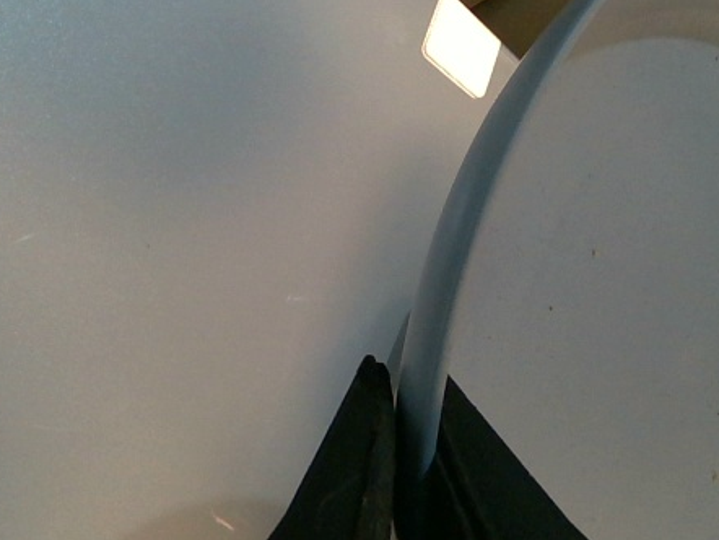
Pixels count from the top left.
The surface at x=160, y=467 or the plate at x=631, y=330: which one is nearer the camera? The plate at x=631, y=330 is in front.
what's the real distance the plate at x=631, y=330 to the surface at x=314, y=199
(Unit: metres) I'd say 0.328 metres.
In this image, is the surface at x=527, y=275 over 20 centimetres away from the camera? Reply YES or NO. NO
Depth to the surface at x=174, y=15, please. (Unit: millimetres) Close to 402 millimetres.
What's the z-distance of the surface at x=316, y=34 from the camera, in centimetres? 46.8 centimetres, roughly.
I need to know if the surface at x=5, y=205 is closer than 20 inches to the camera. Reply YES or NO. YES
